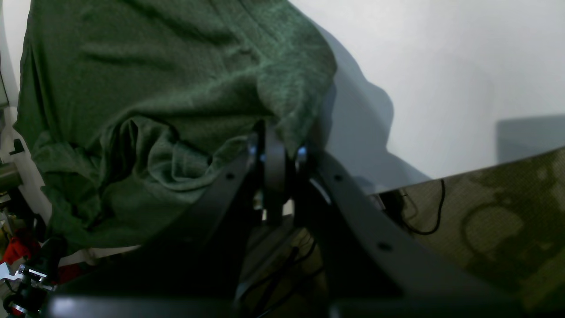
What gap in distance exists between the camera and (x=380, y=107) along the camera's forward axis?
0.118 m

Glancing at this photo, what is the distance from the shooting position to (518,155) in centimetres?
9.6

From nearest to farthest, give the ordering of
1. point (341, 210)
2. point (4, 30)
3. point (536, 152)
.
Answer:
point (341, 210) < point (536, 152) < point (4, 30)

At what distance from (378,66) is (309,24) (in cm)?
4.0

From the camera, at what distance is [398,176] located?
0.404ft

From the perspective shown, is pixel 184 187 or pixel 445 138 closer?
pixel 445 138

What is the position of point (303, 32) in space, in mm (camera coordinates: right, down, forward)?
(10, -62, 117)

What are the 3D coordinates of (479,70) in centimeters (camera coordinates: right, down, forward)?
(7.8, -3.5, 9.5)

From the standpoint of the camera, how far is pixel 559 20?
80mm

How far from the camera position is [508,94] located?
9.3 centimetres

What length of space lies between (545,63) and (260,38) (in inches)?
4.64

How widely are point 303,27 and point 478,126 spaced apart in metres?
0.090

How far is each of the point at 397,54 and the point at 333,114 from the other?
1.59 inches

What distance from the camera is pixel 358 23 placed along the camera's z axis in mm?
112

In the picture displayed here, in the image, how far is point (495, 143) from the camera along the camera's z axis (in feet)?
0.325

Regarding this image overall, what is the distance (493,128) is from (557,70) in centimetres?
2.6

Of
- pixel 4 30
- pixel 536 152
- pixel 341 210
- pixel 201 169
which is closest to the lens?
pixel 341 210

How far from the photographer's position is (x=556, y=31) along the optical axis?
0.266 ft

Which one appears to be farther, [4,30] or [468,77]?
[4,30]

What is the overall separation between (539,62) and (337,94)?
7.6 centimetres

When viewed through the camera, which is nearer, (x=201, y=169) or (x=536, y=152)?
(x=536, y=152)

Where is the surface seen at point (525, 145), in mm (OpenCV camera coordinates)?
(96, -5, 94)

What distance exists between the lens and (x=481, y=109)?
98 millimetres
